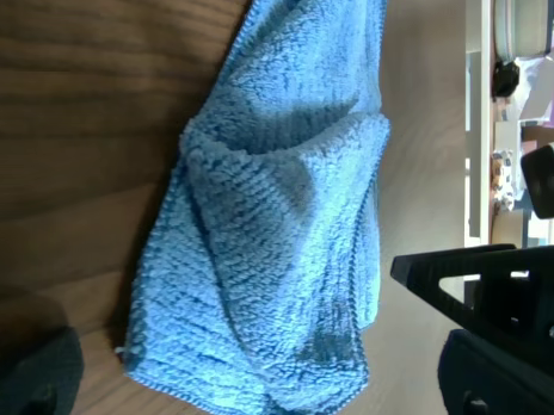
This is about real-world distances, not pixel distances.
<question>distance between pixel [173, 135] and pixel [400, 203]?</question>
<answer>About 0.27 m.</answer>
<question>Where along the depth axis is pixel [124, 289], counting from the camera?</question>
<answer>About 0.11 m.</answer>
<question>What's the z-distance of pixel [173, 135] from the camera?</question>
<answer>About 0.12 m.</answer>
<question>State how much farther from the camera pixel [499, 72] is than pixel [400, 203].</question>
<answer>About 0.64 m.</answer>
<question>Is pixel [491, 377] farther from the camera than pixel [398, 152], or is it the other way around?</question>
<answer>Pixel [398, 152].</answer>
